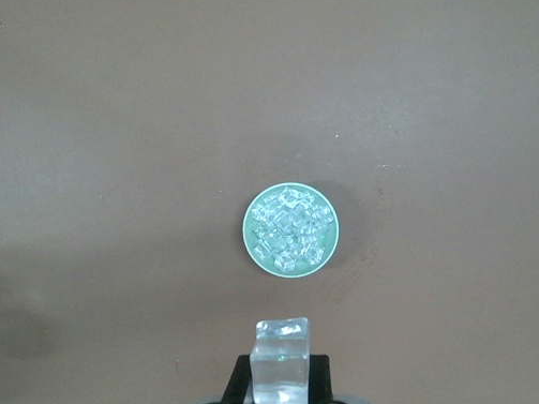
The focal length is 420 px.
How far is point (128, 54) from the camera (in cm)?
59.6
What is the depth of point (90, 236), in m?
0.636
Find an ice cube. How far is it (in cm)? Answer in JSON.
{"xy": [282, 362], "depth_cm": 14.3}
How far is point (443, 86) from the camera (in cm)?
59.9
